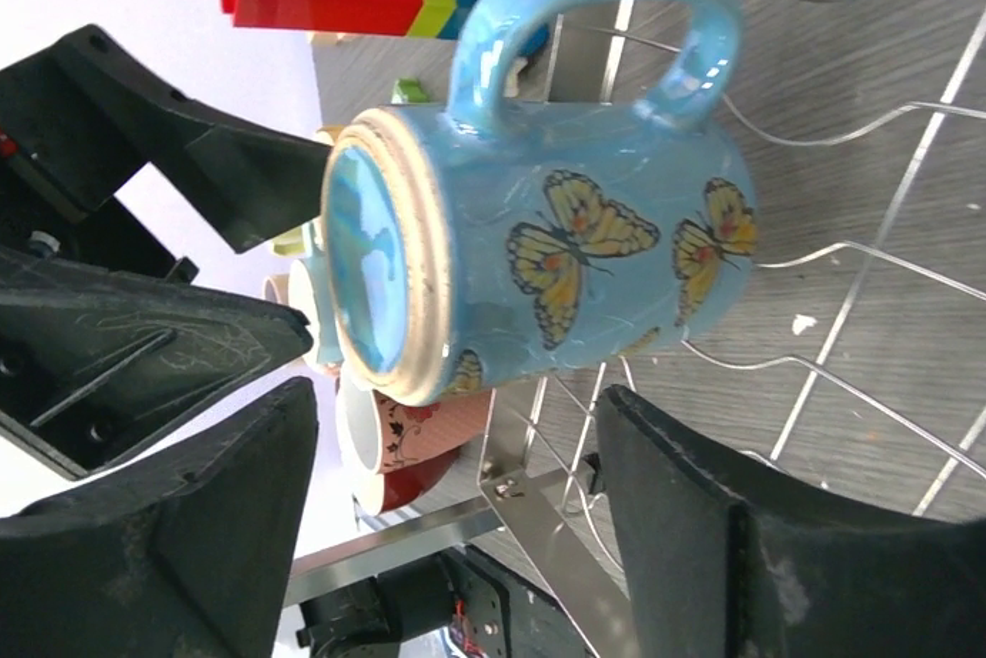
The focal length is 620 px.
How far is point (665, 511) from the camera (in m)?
0.100
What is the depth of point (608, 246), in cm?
16.1
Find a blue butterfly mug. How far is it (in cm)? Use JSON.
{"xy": [540, 226], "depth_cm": 15.2}
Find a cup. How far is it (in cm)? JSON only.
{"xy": [393, 436], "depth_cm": 38.9}
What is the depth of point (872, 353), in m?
0.214
